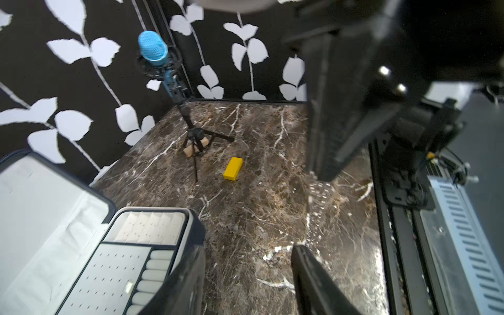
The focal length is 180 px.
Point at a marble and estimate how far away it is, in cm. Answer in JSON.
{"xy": [266, 211], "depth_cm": 36.4}
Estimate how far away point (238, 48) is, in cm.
65.4
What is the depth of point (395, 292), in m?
0.25
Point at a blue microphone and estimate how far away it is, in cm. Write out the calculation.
Location: (153, 46)
Edge pixels: (143, 56), (163, 41)
Span in the image = √((163 − 143)² + (56 − 41)²) = 25 px
True span ≈ 5.0 cm
Distance from the camera = focal length × true span / span in the image = 180 × 5.0 / 25 = 36.0 cm
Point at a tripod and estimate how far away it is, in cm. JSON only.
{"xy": [197, 132], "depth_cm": 44.7}
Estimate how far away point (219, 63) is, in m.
0.72
